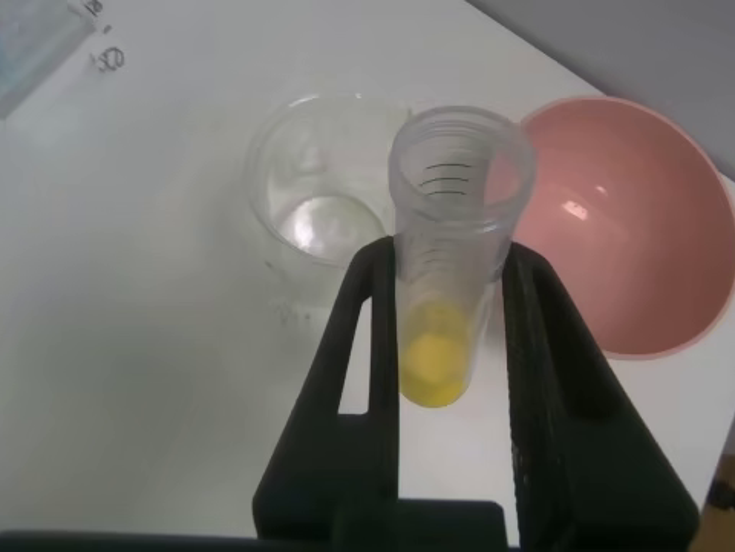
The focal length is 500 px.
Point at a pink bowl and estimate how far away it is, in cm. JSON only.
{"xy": [630, 221], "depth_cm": 32.1}
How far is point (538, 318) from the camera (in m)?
0.098
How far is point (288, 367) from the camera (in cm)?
28.5
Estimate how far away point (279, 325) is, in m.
0.290
